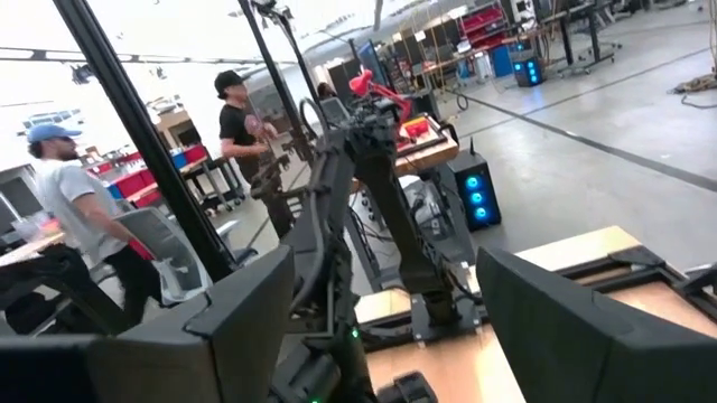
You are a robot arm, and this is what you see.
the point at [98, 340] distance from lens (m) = 0.04
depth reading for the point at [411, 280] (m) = 0.62
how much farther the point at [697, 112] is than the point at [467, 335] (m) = 2.28
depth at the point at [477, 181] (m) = 2.48
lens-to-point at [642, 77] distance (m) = 4.24
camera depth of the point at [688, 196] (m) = 2.06
